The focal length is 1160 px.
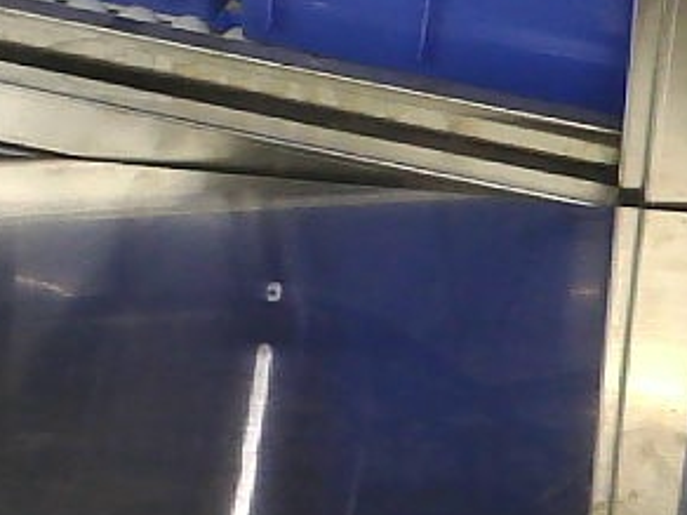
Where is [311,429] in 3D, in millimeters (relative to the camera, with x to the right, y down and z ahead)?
(-14, 77, 520)

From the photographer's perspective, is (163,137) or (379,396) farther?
(163,137)

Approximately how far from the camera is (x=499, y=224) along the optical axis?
669mm

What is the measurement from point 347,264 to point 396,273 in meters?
0.029

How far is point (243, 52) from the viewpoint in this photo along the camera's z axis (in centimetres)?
74.9

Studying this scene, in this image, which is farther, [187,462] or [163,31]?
[163,31]

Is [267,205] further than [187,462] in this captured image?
Yes

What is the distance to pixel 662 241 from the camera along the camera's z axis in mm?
639

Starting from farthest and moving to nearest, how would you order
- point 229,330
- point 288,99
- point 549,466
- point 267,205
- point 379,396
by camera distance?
point 288,99 > point 267,205 > point 229,330 > point 379,396 > point 549,466

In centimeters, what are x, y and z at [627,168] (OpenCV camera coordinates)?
(16.4, -5.2, 66.9)

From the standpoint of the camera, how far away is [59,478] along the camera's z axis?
503 millimetres

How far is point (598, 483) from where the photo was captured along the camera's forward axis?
474mm

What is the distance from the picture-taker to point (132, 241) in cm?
66.8

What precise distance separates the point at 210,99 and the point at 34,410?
0.277 m

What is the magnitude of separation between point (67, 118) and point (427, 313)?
0.280m

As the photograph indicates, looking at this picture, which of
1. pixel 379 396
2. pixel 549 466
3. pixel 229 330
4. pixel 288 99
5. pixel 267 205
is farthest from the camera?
pixel 288 99

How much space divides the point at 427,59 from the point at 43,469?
380 millimetres

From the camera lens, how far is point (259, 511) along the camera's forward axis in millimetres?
477

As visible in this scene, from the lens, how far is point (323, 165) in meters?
0.724

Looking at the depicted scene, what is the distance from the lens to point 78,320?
60.5cm

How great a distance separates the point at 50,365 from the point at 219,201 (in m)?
0.168

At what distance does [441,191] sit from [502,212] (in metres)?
0.047

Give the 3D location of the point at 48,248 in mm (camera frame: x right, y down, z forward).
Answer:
(-160, -4, 666)
